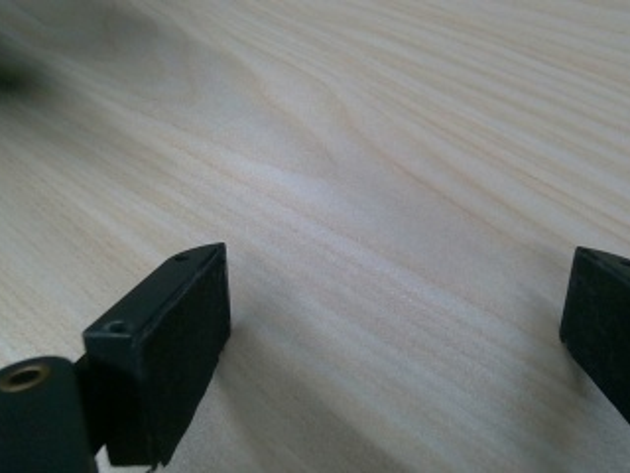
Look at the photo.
[request] The spot at (558, 188) and the spot at (215, 255): distance?
[A] 0.16 m
[B] 0.26 m
[C] 0.10 m
[D] 0.43 m
[reply] C
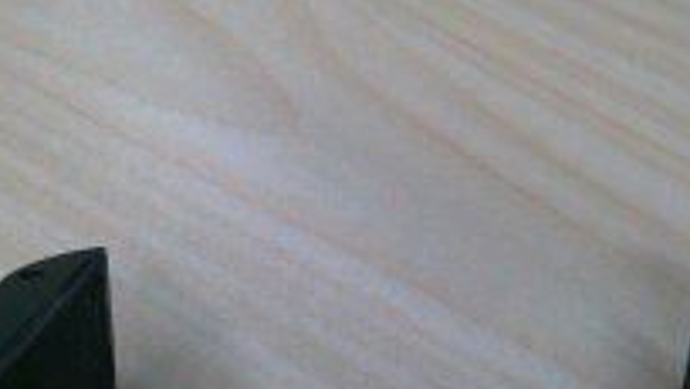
[request] The spot at (82, 79) and the spot at (495, 208): distance?
[A] 0.08 m
[B] 0.03 m
[C] 0.36 m
[D] 0.16 m
[reply] A
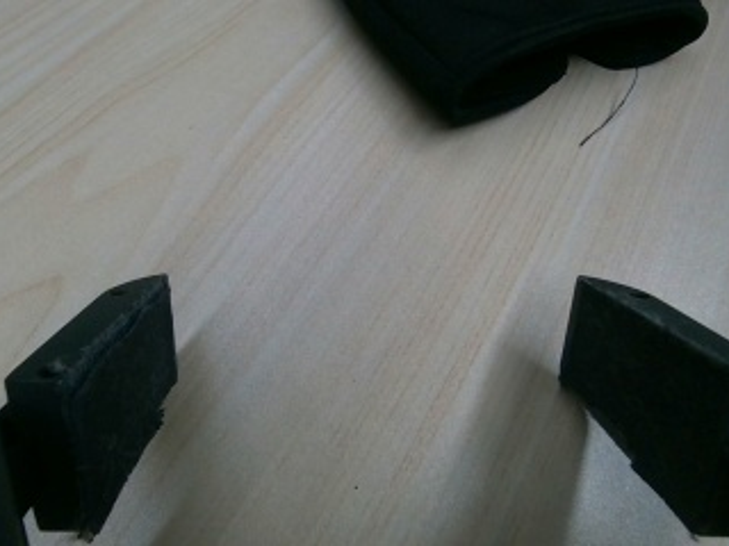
[request] The spot at (156, 240) and the spot at (215, 185): distance?
[A] 0.01 m
[B] 0.04 m
[C] 0.08 m
[D] 0.02 m
[reply] D
